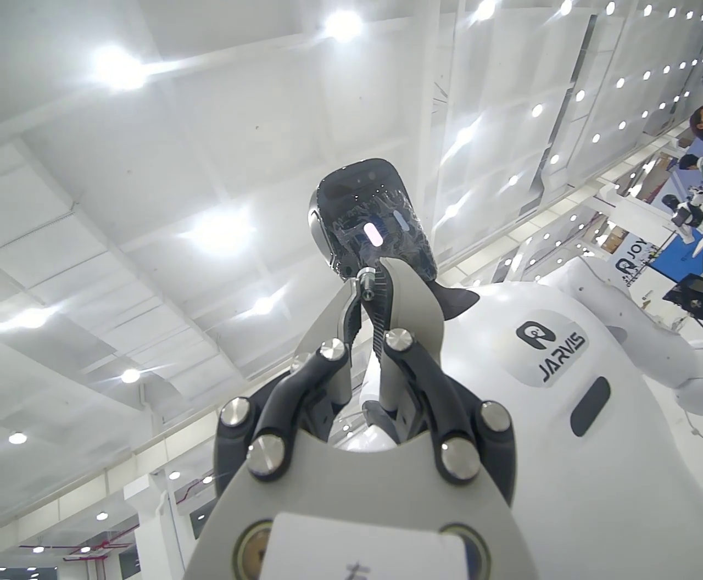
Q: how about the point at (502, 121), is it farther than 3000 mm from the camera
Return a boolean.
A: true
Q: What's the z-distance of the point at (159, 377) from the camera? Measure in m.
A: It's roughly 3.696 m from the lens.
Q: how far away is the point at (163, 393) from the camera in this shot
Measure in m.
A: That's 3.831 m.
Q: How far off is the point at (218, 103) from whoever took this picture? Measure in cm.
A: I'd say 240.0 cm.
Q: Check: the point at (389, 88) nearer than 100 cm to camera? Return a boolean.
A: false
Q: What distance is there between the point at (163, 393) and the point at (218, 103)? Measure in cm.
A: 408.1 cm
